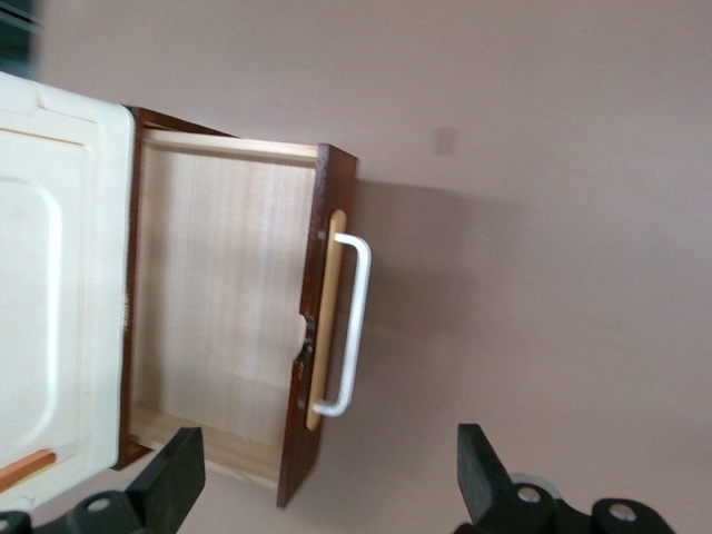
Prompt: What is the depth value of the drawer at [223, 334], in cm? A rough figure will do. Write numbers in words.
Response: forty-five centimetres

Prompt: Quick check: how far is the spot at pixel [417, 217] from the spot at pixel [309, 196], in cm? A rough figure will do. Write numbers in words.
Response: fifteen centimetres

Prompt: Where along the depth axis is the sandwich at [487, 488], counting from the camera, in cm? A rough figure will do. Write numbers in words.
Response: no sandwich visible

